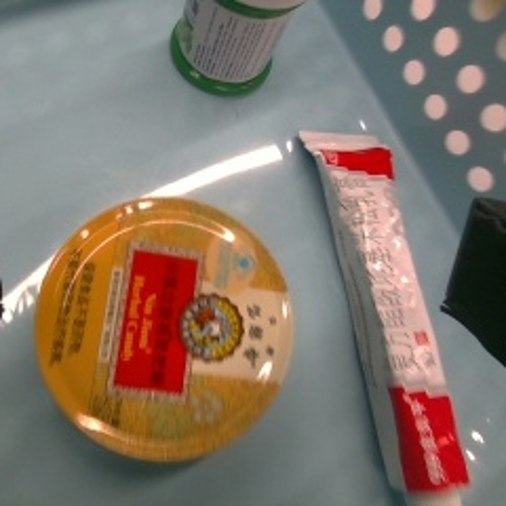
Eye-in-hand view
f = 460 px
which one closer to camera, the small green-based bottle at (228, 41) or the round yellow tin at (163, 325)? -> round yellow tin
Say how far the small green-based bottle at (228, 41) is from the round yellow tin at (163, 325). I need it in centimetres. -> 9.3
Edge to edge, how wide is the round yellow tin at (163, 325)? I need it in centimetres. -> 6.8
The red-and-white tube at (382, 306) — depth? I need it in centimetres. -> 14.1
